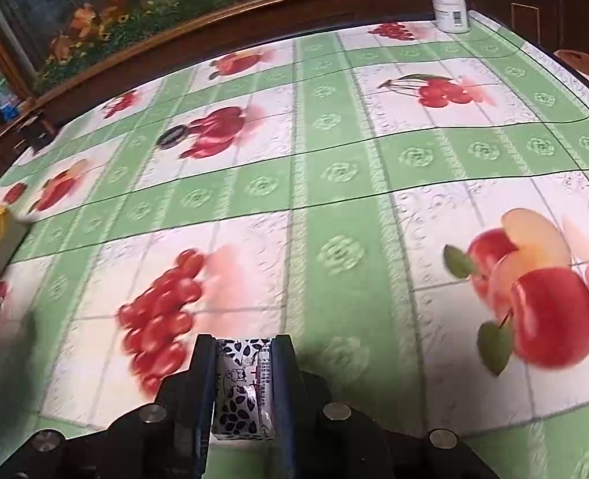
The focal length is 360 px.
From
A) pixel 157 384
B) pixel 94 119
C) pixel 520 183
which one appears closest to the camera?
pixel 157 384

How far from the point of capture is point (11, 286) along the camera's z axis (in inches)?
9.34

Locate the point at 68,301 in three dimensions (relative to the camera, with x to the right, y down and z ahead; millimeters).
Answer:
(-154, 42, 205)

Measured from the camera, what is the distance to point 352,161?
23.0 cm

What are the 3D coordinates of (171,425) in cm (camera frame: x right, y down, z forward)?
(-2.6, 4.1, 6.7)

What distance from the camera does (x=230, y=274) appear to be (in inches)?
7.38

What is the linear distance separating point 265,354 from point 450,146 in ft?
0.604

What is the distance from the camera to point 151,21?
98.3 cm

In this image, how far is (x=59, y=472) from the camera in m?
0.047

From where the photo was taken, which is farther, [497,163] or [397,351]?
[497,163]

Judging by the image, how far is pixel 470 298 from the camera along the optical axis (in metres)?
0.144

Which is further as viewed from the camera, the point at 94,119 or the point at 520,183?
the point at 94,119

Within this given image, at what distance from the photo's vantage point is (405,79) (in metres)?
0.294

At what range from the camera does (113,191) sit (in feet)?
0.944

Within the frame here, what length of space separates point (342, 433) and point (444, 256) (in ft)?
0.386

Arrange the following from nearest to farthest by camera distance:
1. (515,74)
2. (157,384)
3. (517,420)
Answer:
(517,420) < (157,384) < (515,74)

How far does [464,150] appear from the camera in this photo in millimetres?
211

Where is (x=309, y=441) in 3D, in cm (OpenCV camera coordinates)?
(0.4, 4.3, 6.7)

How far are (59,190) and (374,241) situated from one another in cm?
34.6

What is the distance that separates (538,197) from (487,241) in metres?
0.053

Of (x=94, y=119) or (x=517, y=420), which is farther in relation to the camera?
(x=94, y=119)

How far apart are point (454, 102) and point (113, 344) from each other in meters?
0.298

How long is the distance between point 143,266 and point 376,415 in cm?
16.2
